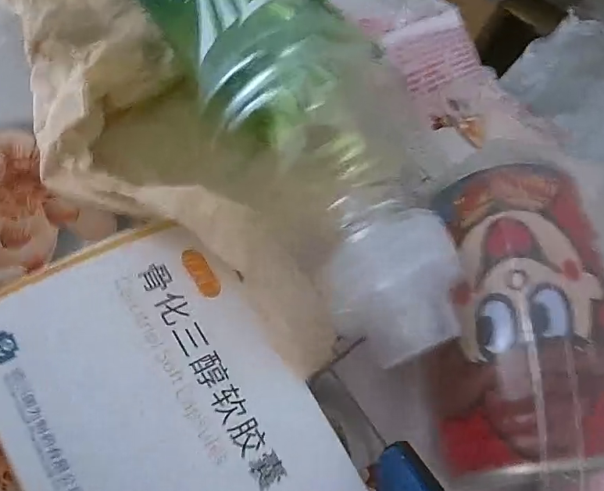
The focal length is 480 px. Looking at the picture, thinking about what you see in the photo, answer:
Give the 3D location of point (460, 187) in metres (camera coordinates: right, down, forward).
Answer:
(0.059, -0.022, 0.171)

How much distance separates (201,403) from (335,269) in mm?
54

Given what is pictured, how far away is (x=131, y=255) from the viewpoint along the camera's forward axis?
12.8cm

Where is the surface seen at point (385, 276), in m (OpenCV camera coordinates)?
(0.024, 0.008, 0.136)

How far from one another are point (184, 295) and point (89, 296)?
1.01 inches

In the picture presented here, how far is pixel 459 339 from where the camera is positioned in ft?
0.499

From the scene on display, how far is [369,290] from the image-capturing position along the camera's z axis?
0.448ft

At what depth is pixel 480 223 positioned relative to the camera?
0.159 m

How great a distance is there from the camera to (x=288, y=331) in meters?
0.129

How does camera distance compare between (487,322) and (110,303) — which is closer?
(110,303)

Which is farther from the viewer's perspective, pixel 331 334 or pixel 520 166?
pixel 520 166

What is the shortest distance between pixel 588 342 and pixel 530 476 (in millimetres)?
43

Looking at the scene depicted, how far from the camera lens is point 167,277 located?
128 mm

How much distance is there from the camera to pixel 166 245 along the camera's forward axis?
0.132 metres

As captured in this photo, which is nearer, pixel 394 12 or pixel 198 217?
pixel 198 217

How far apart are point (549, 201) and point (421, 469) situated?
0.338 ft

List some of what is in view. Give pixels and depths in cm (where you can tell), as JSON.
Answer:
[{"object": "green-labelled plastic bottle", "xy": [245, 45]}, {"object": "red cartoon-printed can", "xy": [527, 318], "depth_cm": 13.8}]

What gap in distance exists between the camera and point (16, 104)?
6.07 inches
